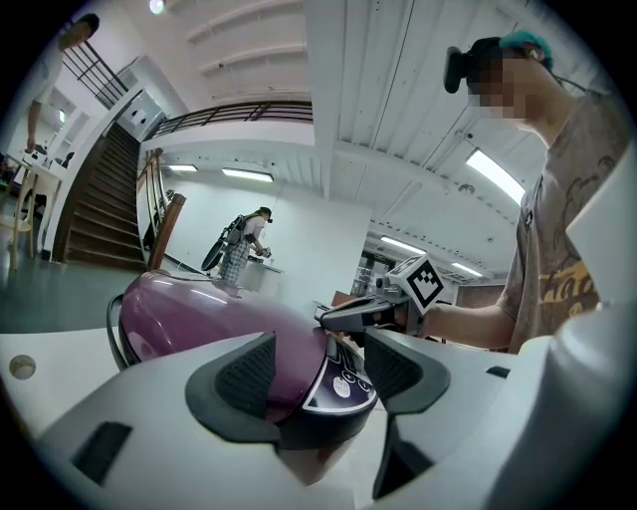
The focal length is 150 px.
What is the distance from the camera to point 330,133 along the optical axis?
1434mm

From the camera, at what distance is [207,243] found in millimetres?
2931

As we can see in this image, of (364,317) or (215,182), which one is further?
(215,182)

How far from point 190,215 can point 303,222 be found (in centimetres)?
293.7

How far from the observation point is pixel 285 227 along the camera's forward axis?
2.930 m

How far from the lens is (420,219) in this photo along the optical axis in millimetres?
2801

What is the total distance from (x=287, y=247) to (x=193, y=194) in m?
3.092

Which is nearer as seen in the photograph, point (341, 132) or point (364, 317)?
point (364, 317)

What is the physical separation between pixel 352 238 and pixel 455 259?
338.9cm

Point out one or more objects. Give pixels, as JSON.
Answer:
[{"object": "dark control panel", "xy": [343, 384]}]

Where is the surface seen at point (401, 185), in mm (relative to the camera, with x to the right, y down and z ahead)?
(1358, -1155, 2135)

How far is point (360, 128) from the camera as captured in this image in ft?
4.811

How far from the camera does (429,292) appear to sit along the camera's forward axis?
7.28 inches

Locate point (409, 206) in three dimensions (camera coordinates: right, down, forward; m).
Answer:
(1.760, -0.964, 2.561)

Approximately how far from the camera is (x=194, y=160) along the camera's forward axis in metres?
2.857

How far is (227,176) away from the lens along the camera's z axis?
3194 millimetres

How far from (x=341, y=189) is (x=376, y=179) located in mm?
772

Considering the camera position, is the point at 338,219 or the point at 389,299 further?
the point at 338,219
